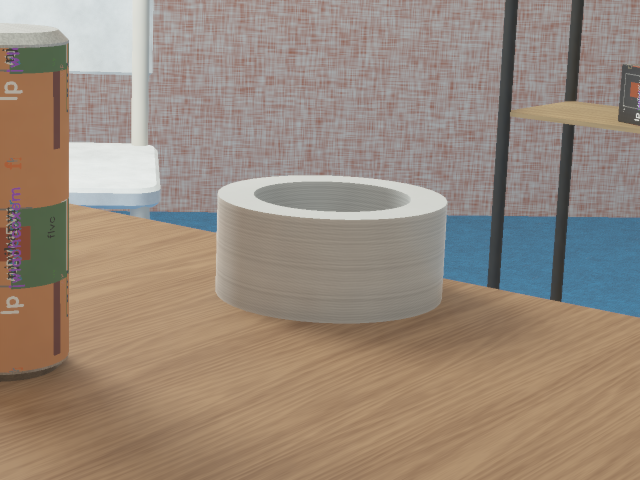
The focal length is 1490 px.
Can you tell how much farther the camera is from the spot at (282, 153) than from the spot at (80, 193), in m? Use a full sentence.
Compared with the spot at (80, 193), the spot at (282, 153) is farther from the lens by 2.12 m.

From where this photo was taken, how far away is the spot at (30, 240), in m? Use a full sentence.
The distance between the lens and the spot at (30, 240) is 0.56 m.

is the spot at (503, 376) nearer to camera compared to the spot at (442, 59)
(Y/N)
Y

